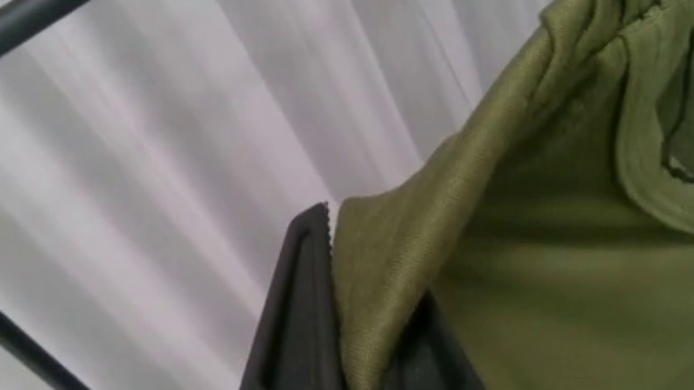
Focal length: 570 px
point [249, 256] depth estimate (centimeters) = 115.9
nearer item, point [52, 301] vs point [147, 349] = point [52, 301]
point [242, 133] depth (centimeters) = 107.2
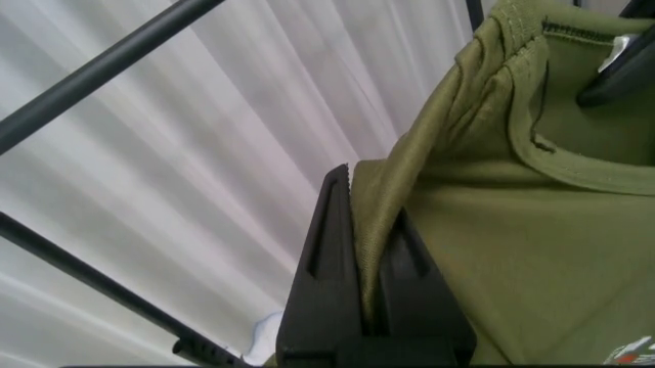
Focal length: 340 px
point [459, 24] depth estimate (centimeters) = 120.9
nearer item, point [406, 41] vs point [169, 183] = point [169, 183]
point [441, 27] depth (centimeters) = 120.2
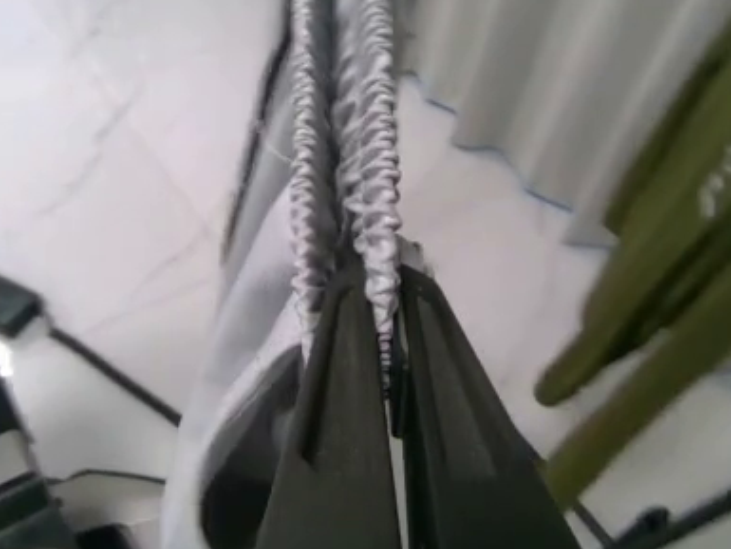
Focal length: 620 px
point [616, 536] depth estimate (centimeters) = 104.8
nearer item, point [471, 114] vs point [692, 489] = point [692, 489]
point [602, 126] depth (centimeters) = 139.6
